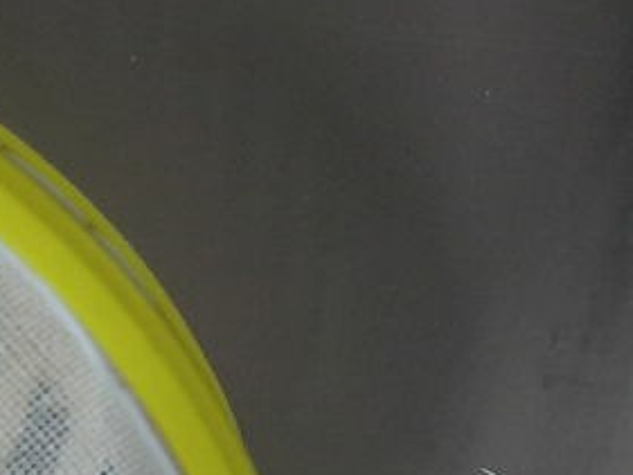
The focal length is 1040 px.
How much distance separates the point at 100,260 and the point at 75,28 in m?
0.14

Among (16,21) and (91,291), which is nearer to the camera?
(91,291)

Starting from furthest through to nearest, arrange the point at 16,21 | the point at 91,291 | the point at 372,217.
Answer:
the point at 372,217 > the point at 16,21 > the point at 91,291

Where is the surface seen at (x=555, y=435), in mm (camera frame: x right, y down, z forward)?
(62, 52, 277)

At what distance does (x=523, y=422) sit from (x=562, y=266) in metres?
0.04

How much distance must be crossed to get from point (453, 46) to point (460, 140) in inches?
0.89

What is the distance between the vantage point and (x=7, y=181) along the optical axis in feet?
0.38

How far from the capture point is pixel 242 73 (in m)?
0.25

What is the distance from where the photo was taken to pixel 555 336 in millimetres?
274

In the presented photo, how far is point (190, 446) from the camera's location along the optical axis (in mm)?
121

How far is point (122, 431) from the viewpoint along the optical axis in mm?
146

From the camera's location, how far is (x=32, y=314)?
5.61 inches

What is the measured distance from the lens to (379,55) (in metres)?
0.26

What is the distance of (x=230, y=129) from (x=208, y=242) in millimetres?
28

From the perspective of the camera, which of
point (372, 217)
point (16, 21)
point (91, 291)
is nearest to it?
point (91, 291)

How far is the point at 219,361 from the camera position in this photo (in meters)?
0.26

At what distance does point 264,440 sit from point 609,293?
9.6 centimetres

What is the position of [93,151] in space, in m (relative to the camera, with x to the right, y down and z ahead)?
(-0.053, -0.020, 0.246)

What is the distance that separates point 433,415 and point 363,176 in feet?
0.21

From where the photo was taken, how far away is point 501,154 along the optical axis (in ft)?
0.87

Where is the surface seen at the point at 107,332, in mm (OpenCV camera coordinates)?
(-24, 11, 118)

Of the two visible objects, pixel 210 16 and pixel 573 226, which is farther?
pixel 573 226

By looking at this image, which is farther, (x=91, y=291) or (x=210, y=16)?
(x=210, y=16)
